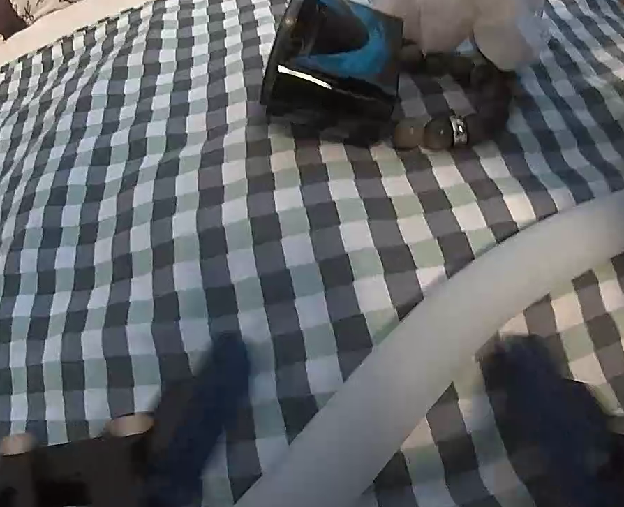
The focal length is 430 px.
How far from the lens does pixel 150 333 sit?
0.13 m

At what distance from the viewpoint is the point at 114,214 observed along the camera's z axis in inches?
6.13

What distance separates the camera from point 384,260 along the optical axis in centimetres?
12.8

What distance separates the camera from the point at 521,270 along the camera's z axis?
0.12 meters

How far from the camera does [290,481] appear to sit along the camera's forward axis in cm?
9.4

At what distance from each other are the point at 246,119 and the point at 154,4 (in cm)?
14.9

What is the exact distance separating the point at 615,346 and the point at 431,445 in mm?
62

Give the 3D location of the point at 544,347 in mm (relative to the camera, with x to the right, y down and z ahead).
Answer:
(60, 26, 99)

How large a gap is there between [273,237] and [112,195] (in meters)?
0.07

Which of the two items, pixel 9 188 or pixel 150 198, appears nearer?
pixel 150 198

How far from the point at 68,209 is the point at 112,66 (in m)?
0.10

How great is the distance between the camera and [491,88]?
0.15 metres

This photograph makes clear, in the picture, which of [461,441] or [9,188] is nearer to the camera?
[461,441]

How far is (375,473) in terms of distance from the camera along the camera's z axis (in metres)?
0.10

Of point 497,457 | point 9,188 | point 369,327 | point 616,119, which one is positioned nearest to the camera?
point 497,457

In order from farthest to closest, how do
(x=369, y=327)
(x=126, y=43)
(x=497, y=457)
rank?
(x=126, y=43) > (x=369, y=327) > (x=497, y=457)

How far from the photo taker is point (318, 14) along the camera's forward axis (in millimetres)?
135

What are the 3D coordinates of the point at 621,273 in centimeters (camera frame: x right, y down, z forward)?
(9.9, 0.8, 11.3)

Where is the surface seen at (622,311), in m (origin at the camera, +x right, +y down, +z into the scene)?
(0.094, 0.020, 0.107)

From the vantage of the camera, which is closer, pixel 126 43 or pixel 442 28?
pixel 442 28

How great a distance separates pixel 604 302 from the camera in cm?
10.9

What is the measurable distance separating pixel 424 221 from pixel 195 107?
0.380 ft

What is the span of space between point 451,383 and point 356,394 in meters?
0.03
